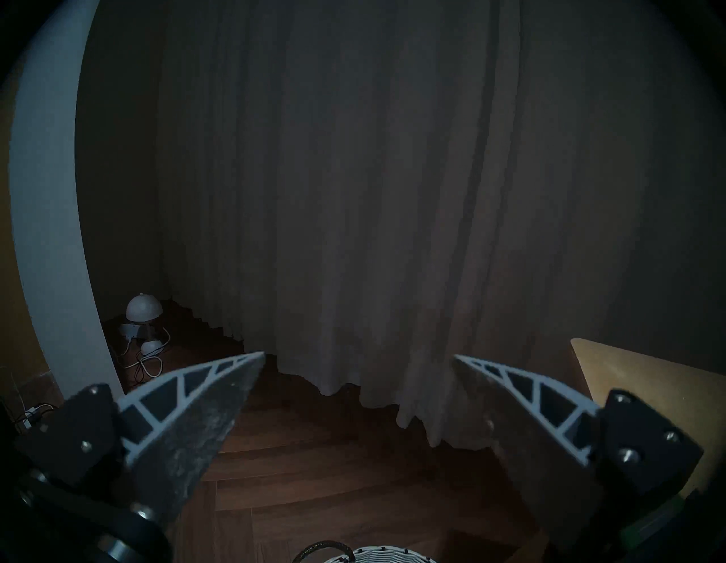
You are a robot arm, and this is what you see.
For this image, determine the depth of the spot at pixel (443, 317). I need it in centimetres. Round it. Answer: 90 centimetres.
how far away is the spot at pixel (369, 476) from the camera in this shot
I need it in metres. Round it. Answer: Estimated at 0.85 metres.
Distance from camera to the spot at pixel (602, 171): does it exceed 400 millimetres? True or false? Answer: true
